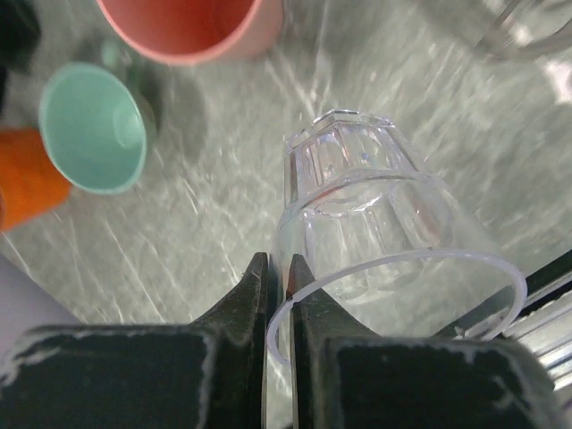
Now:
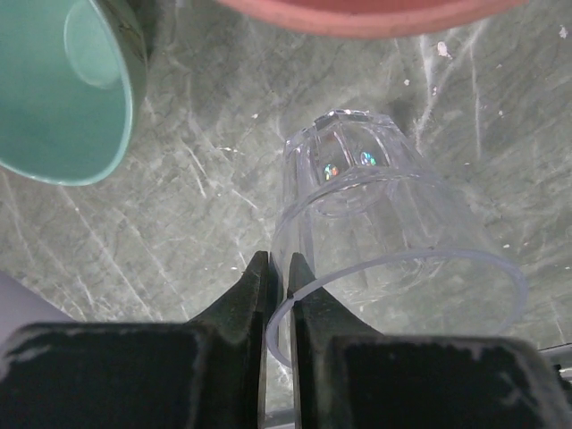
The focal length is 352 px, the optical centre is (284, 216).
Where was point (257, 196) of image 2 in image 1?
[231, 207]
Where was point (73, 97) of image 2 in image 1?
[116, 155]
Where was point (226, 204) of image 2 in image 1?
[211, 216]
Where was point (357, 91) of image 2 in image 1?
[275, 127]
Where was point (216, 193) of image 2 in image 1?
[204, 209]
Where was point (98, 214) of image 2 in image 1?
[130, 241]
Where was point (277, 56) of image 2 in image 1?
[227, 115]
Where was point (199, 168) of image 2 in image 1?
[191, 192]
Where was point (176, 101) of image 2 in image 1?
[174, 150]
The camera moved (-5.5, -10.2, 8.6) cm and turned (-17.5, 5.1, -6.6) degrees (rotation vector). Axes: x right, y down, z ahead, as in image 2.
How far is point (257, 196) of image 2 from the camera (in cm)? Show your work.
Match in image 1: (231, 207)
Lens distortion: small
Corrected for the turn = (231, 207) rotated by (17.5, -5.1, 6.6) degrees = (202, 85)
Disparity in y = 85 - 196 = -111 px
Pixels from centre = 85 - 216 = -131 px
Depth = (focal length * move down - pixels from centre * move ahead) / disparity = (352 * (-10.2) - (-131) * 8.6) / (-111) = (-3590.4 - (-1126.6)) / (-111) = -2463.8 / (-111) = 22.2 cm
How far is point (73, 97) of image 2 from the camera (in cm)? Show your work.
Match in image 1: (116, 155)
Lens distortion: small
Corrected for the turn = (116, 155) rotated by (17.5, -5.1, 6.6) degrees = (68, 2)
Disparity in y = 2 - 97 = -95 px
Pixels from centre = 2 - 216 = -214 px
Depth = (focal length * move down - pixels from centre * move ahead) / disparity = (352 * (-10.2) - (-214) * 8.6) / (-95) = (-3590.4 - (-1840.4)) / (-95) = -1750 / (-95) = 18.4 cm
